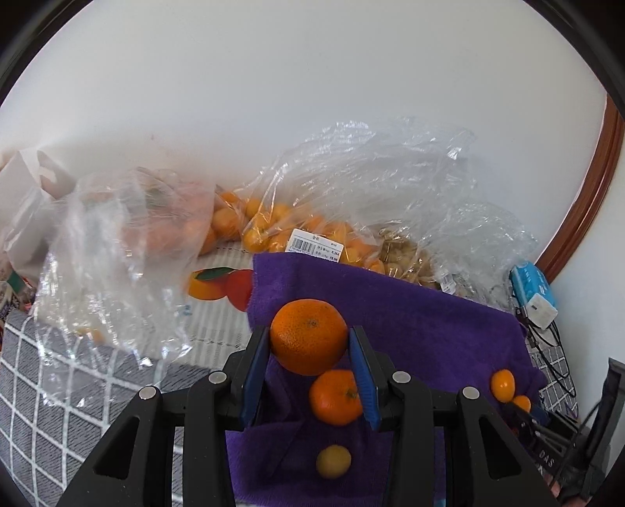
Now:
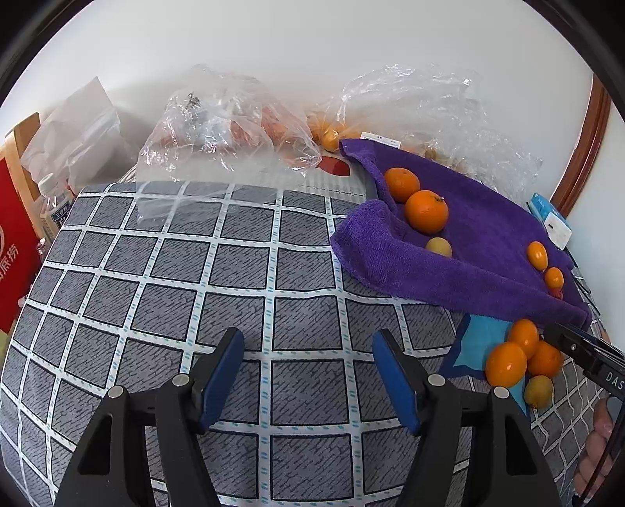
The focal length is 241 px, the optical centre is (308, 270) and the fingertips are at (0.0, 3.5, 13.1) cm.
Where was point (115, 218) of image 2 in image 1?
[32, 370]
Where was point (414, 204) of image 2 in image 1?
[317, 396]
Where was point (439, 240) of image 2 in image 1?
[335, 450]
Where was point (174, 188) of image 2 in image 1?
[68, 348]
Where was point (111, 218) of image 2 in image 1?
[30, 369]
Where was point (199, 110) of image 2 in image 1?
[89, 219]
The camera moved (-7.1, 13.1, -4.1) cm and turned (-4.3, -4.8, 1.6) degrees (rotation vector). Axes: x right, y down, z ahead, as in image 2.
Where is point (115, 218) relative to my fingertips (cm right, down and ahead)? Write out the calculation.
In image 1: (32, 370)
Lens distortion: too large to triangulate
Depth ≈ 14.9 cm
Right of the camera ≈ -16.1 cm
Down from the camera ≈ -4.3 cm
From the fingertips = (right, down, depth) − fingertips = (-16.1, -4.3, 14.9) − (0.0, 3.5, 13.1) = (-16.1, -7.8, 1.8) cm
Between the fingers? no
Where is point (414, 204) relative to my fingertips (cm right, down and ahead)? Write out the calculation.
In image 1: (317, 396)
Lens distortion: too large to triangulate
Depth ≈ 19.0 cm
Right of the camera ≈ 9.2 cm
Down from the camera ≈ -5.7 cm
From the fingertips = (right, down, depth) − fingertips = (9.2, -5.7, 19.0) − (0.0, 3.5, 13.1) = (9.2, -9.2, 5.9) cm
Between the fingers? no
